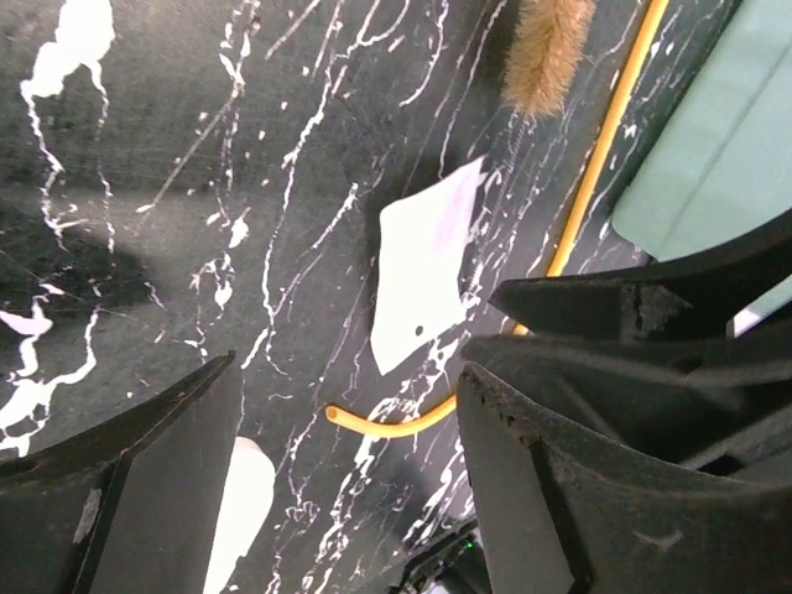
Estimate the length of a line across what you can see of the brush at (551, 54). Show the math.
Actual size ≈ 2.5 cm
Edge pixels: (513, 45), (576, 61)
Apparent size = √((576 - 513)² + (61 - 45)²) = 65 px
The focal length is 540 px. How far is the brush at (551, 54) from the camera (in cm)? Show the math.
Depth = focal length · actual size / apparent size = 540 · 2.5 / 65 = 20.8 cm
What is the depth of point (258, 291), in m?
0.184
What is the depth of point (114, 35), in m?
0.114
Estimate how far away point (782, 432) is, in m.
0.146
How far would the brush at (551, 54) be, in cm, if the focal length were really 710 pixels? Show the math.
Depth = focal length · actual size / apparent size = 710 · 2.5 / 65 = 27.3 cm
